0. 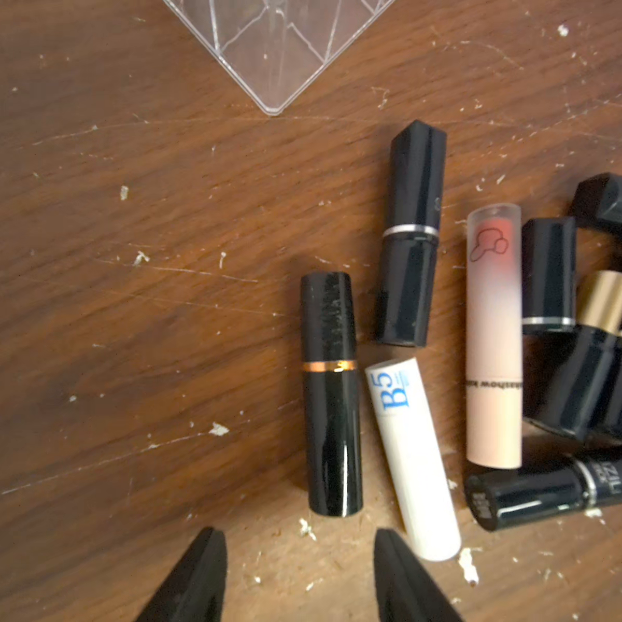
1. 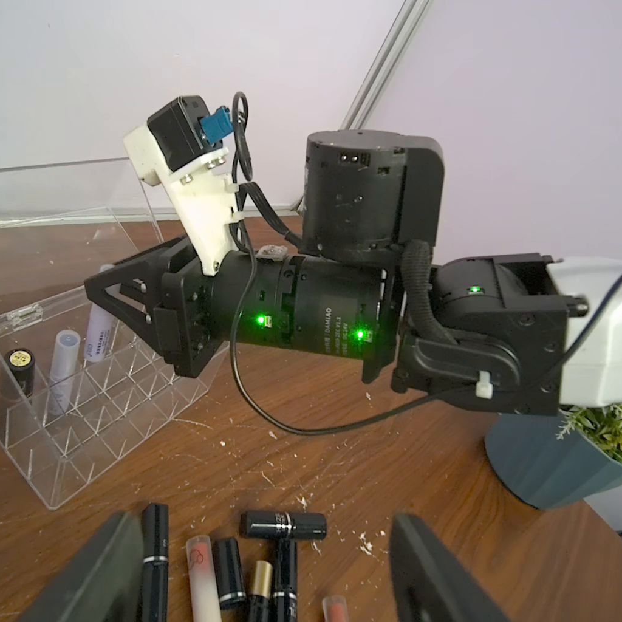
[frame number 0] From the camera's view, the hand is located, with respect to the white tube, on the left.
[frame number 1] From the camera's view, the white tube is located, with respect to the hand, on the left.
